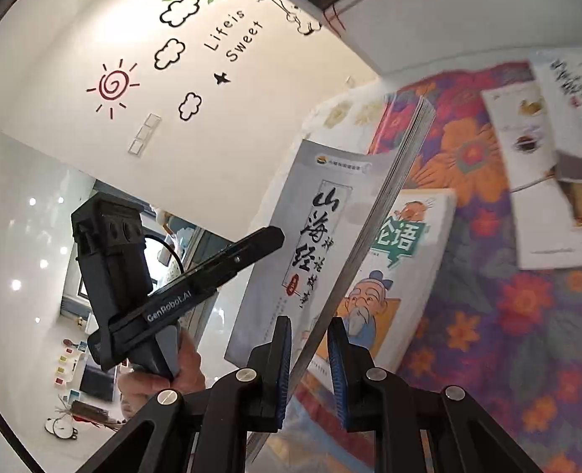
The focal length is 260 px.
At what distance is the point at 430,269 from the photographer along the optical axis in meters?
0.199

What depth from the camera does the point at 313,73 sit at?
1.586 m

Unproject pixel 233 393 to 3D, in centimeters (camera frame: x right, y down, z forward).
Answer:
(-1.8, 4.6, 6.6)

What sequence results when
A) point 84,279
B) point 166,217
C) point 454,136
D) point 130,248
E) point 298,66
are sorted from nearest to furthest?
point 84,279 < point 130,248 < point 454,136 < point 298,66 < point 166,217

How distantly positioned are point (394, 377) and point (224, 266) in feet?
0.413

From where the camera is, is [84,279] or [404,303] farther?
[404,303]

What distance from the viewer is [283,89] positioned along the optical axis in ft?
4.962

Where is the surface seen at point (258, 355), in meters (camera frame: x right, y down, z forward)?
(-0.013, 0.046, 0.092)

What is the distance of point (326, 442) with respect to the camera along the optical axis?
0.651ft

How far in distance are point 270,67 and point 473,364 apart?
1.805 m

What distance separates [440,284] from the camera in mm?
190

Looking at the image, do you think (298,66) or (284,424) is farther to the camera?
(298,66)

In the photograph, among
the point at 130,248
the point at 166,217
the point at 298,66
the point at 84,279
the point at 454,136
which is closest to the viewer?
the point at 84,279

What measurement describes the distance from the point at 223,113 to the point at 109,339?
4.939 feet

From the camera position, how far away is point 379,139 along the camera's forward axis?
343 mm

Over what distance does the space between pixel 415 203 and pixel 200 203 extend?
1362 millimetres

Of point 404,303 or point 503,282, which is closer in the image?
point 503,282

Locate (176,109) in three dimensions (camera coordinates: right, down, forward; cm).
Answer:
(-65.8, -73.6, 125.1)

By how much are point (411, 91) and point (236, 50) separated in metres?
1.493

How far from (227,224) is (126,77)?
1.137 metres

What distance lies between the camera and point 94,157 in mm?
1069

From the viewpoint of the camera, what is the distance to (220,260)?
165 millimetres

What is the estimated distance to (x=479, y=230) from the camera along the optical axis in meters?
0.178
